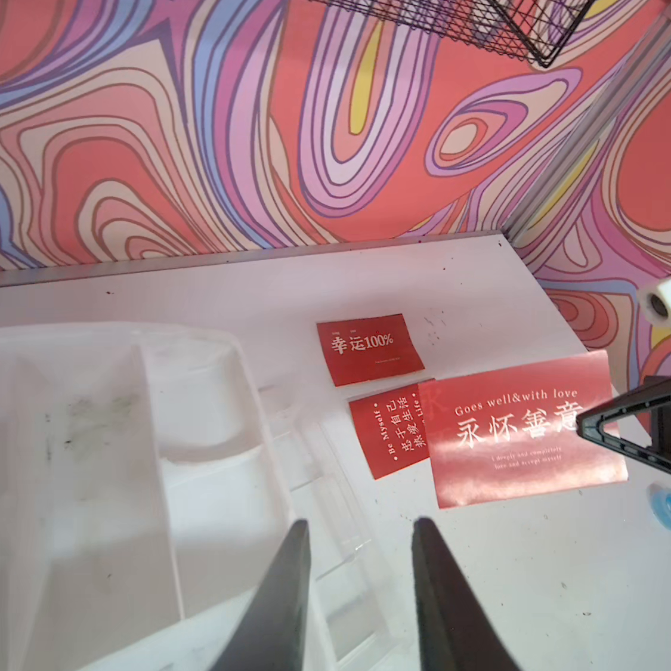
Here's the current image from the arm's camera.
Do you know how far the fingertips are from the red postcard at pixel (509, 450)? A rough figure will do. Approx. 26 cm.
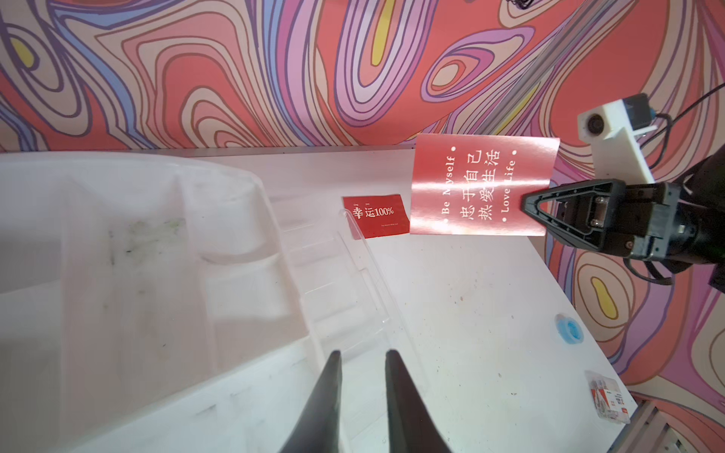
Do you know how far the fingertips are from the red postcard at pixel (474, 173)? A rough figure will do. Approx. 23 cm.
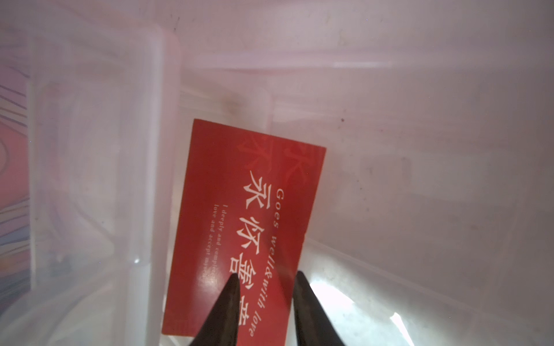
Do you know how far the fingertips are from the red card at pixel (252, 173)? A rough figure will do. Approx. 5 cm.
